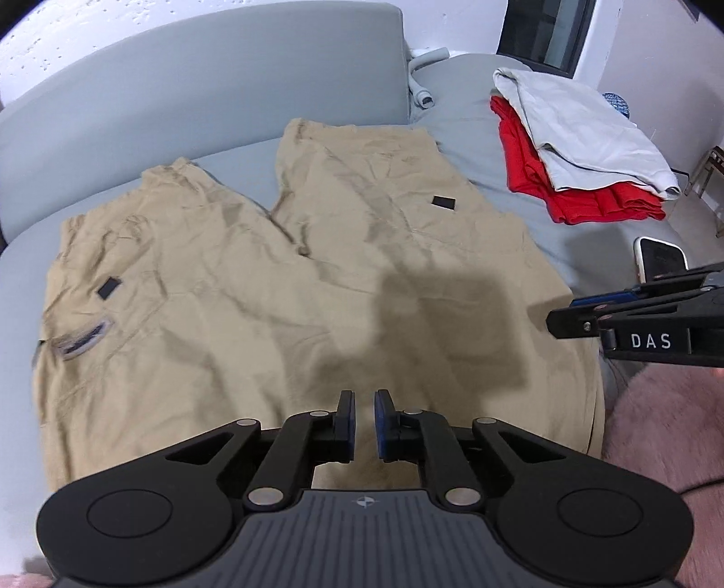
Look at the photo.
Which has the larger distance to the camera, the grey sofa seen at column 190, row 91 or the point at column 642, row 268?
A. the grey sofa seen at column 190, row 91 B. the point at column 642, row 268
A.
How far does the camera sit from the point at column 113, row 163?
A. 78.5 centimeters B. 39.3 centimeters
B.
Find the depth of the point at column 356, row 558.
A. 1.9 centimeters B. 0.9 centimeters C. 4.1 centimeters
C.
